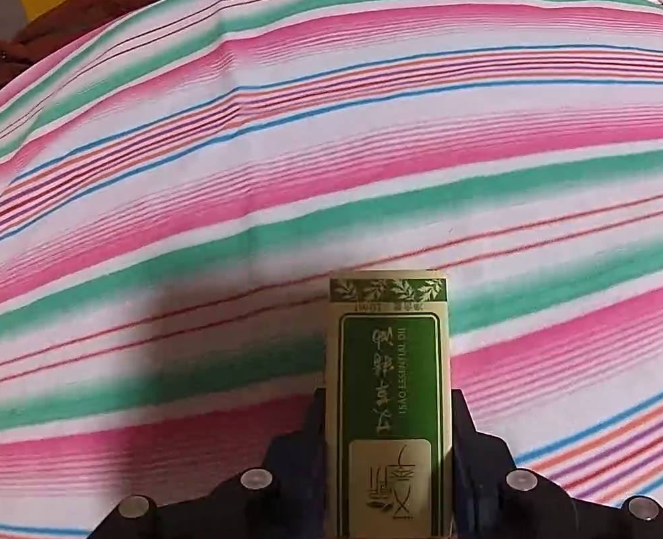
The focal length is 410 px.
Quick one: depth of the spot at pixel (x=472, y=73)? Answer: 16.9 centimetres, roughly.
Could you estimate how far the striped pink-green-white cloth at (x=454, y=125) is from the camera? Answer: Looks like 15.9 centimetres.
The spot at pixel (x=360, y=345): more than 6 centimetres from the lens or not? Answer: Yes.
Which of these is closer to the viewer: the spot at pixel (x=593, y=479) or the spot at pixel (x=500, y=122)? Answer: The spot at pixel (x=593, y=479) is nearer the lens.
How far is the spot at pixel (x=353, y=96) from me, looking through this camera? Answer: 17.0 centimetres, roughly.
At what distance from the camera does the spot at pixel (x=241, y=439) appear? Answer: The spot at pixel (x=241, y=439) sits about 12.5 centimetres away.
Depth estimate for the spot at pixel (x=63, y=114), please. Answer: About 19.6 centimetres from the camera.
